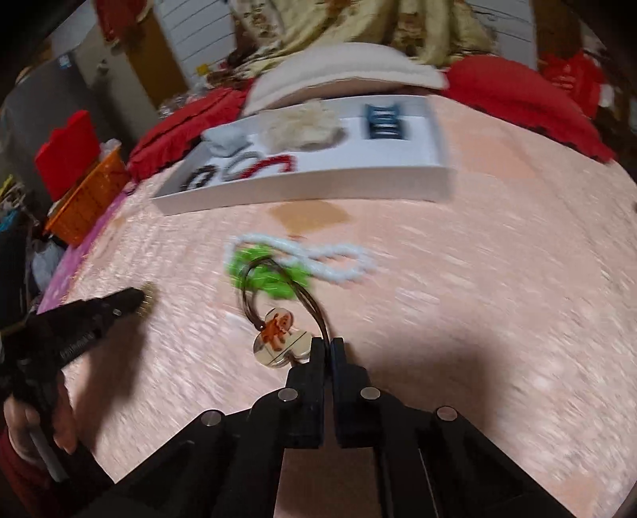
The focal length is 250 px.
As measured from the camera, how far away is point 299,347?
0.422ft

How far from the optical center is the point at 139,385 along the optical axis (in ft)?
0.467

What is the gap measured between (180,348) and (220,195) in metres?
0.150

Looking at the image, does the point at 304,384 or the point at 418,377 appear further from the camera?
the point at 418,377

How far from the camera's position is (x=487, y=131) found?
0.684ft

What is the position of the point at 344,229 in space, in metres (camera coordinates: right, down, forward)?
(0.018, -0.039, 0.176)

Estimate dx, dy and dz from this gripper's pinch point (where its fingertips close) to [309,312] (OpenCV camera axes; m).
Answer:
(-0.007, -0.019, 0.015)

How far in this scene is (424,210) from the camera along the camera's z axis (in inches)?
6.60

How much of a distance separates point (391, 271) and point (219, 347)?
11.9 centimetres

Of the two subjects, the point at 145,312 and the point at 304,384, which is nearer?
the point at 304,384

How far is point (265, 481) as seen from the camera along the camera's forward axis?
0.044m

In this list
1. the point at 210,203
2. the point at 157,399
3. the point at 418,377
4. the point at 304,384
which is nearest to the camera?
the point at 304,384

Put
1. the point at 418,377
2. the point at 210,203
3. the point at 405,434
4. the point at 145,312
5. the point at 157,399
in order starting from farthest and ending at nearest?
the point at 210,203, the point at 145,312, the point at 157,399, the point at 418,377, the point at 405,434

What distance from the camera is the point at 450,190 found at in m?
0.172

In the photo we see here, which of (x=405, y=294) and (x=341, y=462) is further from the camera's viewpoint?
(x=405, y=294)

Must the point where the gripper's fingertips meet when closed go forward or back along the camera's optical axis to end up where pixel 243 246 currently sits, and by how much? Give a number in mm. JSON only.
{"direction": "forward", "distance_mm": 64}

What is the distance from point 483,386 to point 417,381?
37mm

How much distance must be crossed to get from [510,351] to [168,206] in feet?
1.161

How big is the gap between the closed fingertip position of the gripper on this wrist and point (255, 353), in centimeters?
3.9

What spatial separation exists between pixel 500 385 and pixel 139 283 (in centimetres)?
31.3

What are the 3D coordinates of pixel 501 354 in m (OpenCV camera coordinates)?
(0.096, 0.038, 0.101)

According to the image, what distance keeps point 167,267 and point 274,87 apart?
395 millimetres

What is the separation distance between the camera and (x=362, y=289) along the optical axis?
5.71 inches

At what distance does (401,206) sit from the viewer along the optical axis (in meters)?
0.176

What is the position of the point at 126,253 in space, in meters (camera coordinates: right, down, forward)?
(-0.265, -0.041, 0.258)

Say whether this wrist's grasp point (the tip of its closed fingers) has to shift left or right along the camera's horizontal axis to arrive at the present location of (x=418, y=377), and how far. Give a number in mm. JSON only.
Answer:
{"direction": "right", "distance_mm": 48}

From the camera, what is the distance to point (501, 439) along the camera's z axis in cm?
7.7
